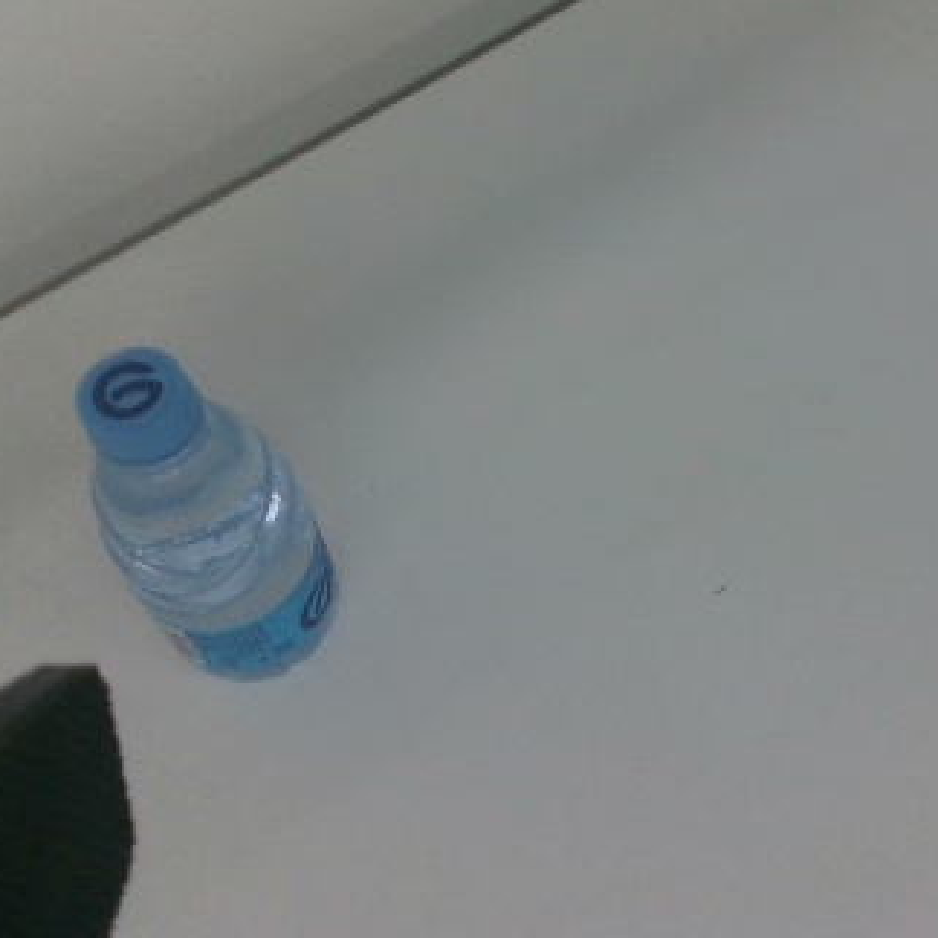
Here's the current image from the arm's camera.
> how wide the blue cap seen at [134, 400] is?
To fit around the blue cap seen at [134, 400], the fingers should spread 3 centimetres.
> Test: the bottle seen at [212, 537] width greater than 3.8 centimetres? Yes or no?
Yes
